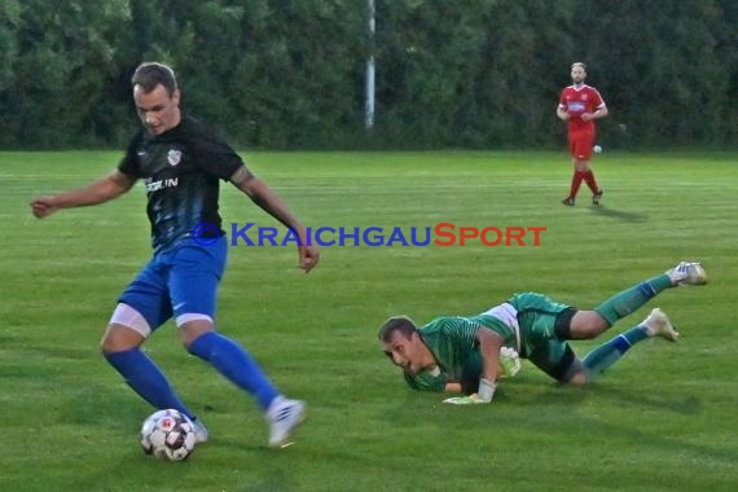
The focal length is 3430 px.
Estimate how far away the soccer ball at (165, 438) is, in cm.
1479.7
